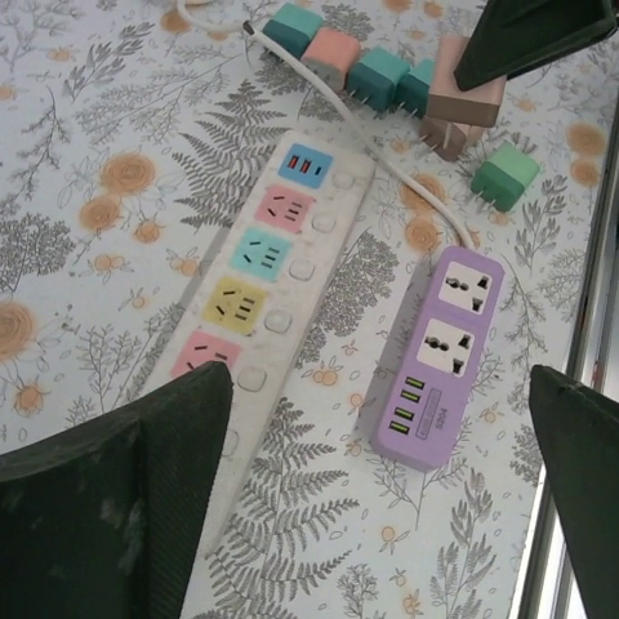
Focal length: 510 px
If the arm swaps the places of the teal plug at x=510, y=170 and the white power strip at x=248, y=316, which way does the white power strip at x=248, y=316 travel in the image, right or left?
Answer:
right
Should someone behind the camera, looking the same way, grab the teal plug with their right or left hand if they want to reach across their body?
Answer:
left
Reading the photo as a north-up map, which of the purple USB socket strip at x=418, y=428 or the white power strip at x=248, y=316 would you reach first when walking in from its northern edge?
Answer:
the white power strip
The purple USB socket strip at x=418, y=428 is not as close as the white power strip at x=248, y=316 to which side edge of the photo, right or left?
Answer:
left
Taking the top-left corner as the origin, which would have the maximum y pixel coordinate, the teal outlet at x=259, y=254 or the purple USB socket strip at x=418, y=428?
Answer:
the purple USB socket strip
If the photo is cropped starting at the lower edge, would the teal plug be removed before the white power strip at x=248, y=316?
Answer:
no
